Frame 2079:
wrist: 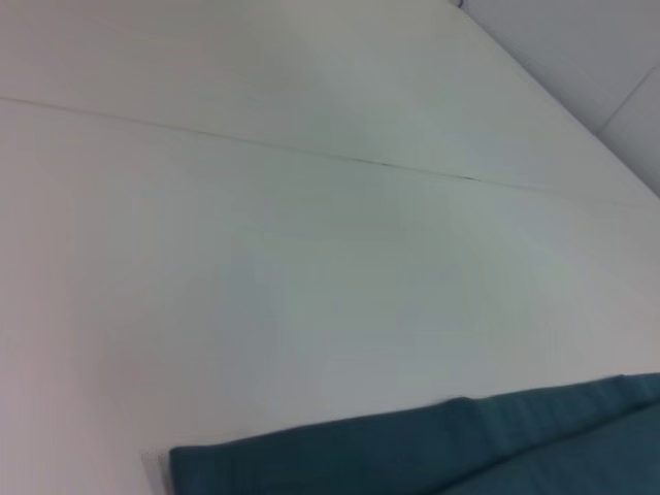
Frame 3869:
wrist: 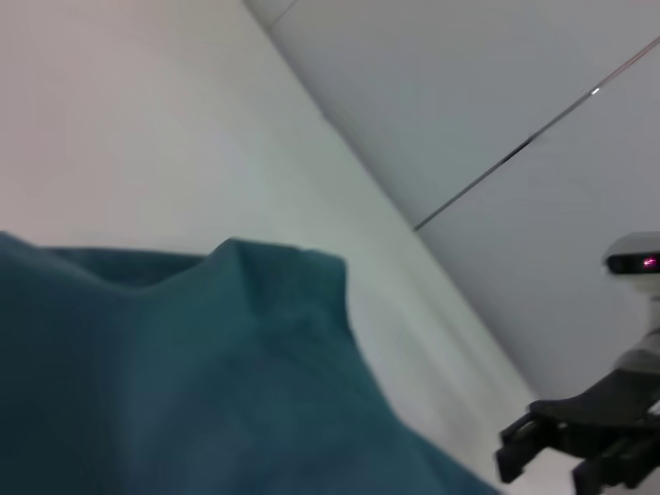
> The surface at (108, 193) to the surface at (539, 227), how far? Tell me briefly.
Roughly 0.62m.
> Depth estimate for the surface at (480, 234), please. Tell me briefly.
It's roughly 0.85m from the lens.
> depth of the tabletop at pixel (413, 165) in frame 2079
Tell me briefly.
I'd say 0.58m.
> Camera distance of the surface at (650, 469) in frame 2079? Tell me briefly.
Somewhere near 0.39m.
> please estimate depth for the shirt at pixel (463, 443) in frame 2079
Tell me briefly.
Depth: 0.33m.
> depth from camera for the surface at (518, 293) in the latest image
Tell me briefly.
Close to 0.83m.
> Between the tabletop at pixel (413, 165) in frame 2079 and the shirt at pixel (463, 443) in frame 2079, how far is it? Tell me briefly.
Roughly 0.31m in a straight line.
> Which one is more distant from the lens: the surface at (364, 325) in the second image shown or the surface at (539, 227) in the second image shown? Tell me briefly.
The more distant is the surface at (539, 227) in the second image shown.
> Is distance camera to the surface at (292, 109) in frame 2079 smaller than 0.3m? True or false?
False
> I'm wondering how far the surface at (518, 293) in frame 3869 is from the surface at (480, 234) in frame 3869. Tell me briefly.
It's about 0.09m.
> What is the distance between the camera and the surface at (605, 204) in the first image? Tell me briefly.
Its depth is about 0.78m.
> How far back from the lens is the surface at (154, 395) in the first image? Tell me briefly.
That's 0.27m.
